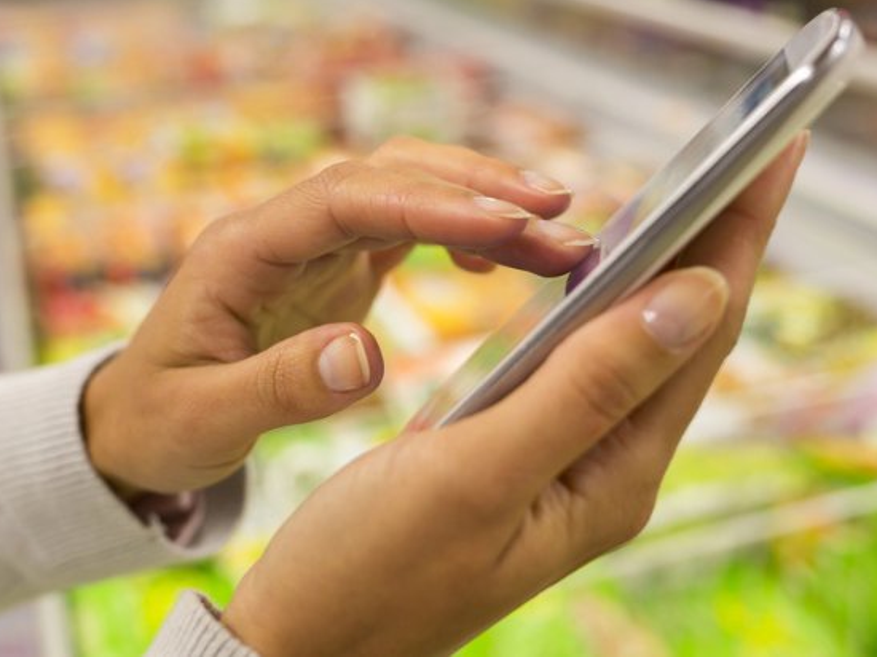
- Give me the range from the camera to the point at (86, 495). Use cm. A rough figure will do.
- Roughly 44 cm.
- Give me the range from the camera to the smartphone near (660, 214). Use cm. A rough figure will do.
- Roughly 29 cm.
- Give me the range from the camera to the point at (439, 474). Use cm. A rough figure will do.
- Roughly 30 cm.
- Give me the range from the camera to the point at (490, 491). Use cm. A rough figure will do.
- Roughly 30 cm.
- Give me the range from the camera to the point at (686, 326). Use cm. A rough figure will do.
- Roughly 29 cm.
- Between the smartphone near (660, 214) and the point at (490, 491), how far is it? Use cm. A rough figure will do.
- Roughly 7 cm.
